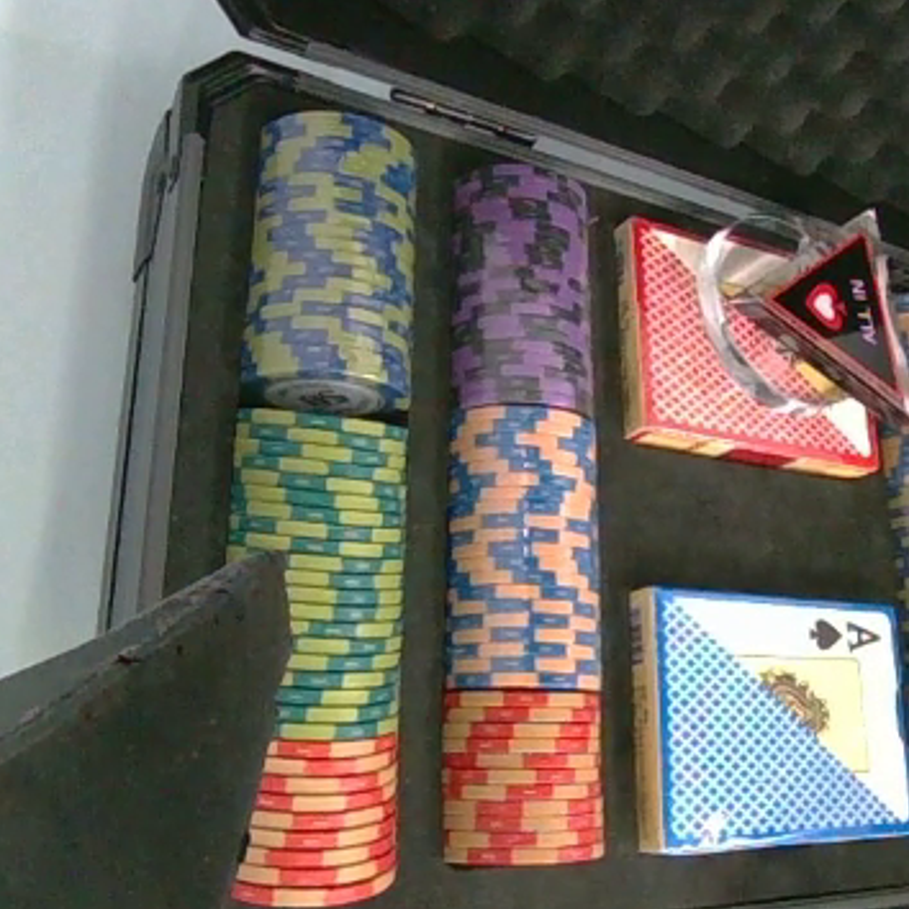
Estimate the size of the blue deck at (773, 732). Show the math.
Physical span ≈ 6.4 cm
Opposite edges: (765, 597), (781, 846)
Apparent span = √((781 - 765)² + (846 - 597)²) = 250 px
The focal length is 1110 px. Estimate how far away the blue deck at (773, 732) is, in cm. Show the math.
Distance = focal length × physical span / apparent span = 1110 × 6.4 / 250 = 28.4 cm
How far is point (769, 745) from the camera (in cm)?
28.9
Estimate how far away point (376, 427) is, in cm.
24.4
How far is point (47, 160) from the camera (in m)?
0.283
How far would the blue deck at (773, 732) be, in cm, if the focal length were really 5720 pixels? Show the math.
Distance = focal length × physical span / apparent span = 5720 × 6.4 / 250 = 146.4 cm
